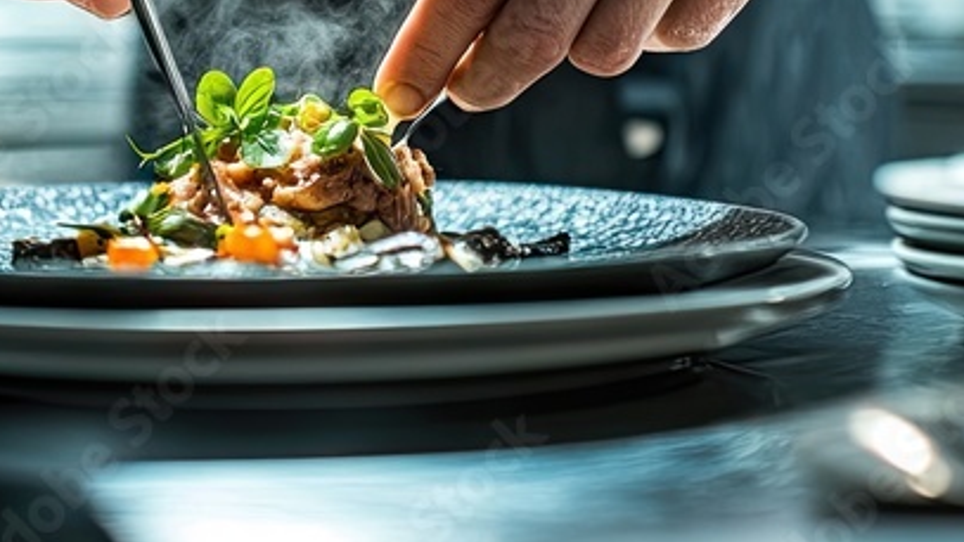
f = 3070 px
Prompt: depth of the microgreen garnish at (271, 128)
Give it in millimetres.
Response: Approx. 878 mm.

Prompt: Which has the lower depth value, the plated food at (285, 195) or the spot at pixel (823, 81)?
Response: The plated food at (285, 195).

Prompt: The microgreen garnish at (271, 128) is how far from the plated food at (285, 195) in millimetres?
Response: Approx. 29 mm.

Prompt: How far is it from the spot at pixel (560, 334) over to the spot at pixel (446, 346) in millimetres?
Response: Approx. 25 mm.

